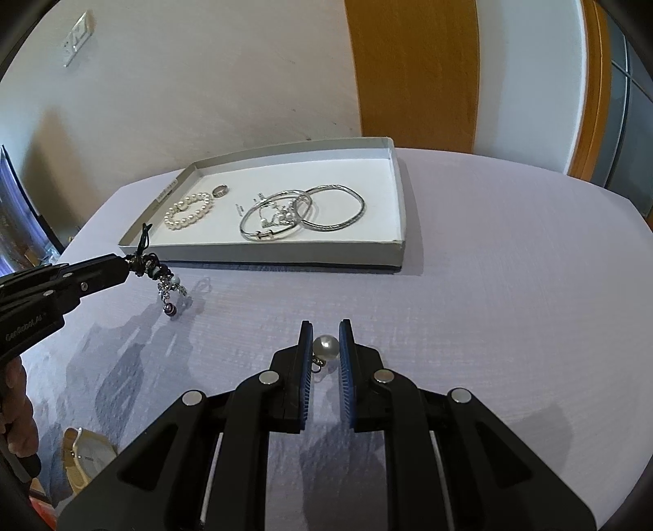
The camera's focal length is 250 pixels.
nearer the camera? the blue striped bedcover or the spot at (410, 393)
The camera can't see the blue striped bedcover from here.
Estimate depth: the lilac cloth at pixel (490, 286). Give it in millimeters. No need to be exact.
I'd say 153 mm.
Locate the tray and estimate the distance from the camera (millimeters).
(286, 255), 181 mm
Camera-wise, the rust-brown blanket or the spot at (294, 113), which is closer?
The camera can't see the rust-brown blanket from here.
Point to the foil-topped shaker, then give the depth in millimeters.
The camera can't see the foil-topped shaker from here.
The spot at (209, 97) closer than 200 mm to the lens? Yes or no?
no
At what distance from the camera does the spot at (175, 198) appear (millimeters)? No need to be exact.
Around 307 mm.
Give the depth of the pearl earring relative to the camera. Give it in millimeters. No need to be exact.
Around 121 mm.
